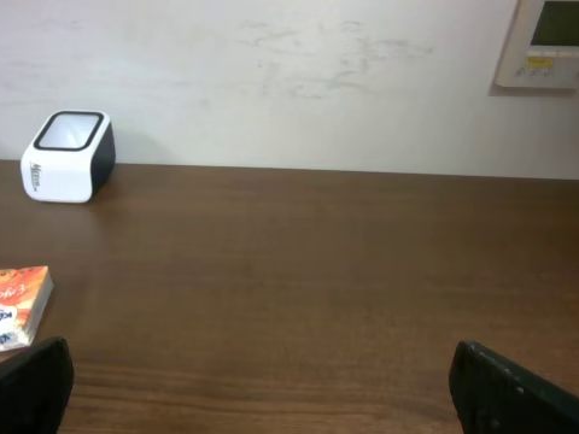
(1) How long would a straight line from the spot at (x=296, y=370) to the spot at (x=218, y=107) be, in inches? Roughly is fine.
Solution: Around 16 inches.
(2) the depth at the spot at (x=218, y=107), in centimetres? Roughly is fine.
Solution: Looks like 58 centimetres.
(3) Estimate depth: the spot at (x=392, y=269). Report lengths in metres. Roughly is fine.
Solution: About 0.42 metres.
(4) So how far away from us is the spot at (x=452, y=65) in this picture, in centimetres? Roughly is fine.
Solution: The camera is 57 centimetres from the spot at (x=452, y=65).
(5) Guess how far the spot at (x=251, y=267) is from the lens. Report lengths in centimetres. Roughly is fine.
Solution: About 40 centimetres from the camera.
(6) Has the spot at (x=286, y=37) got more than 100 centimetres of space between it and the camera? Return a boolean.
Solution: false
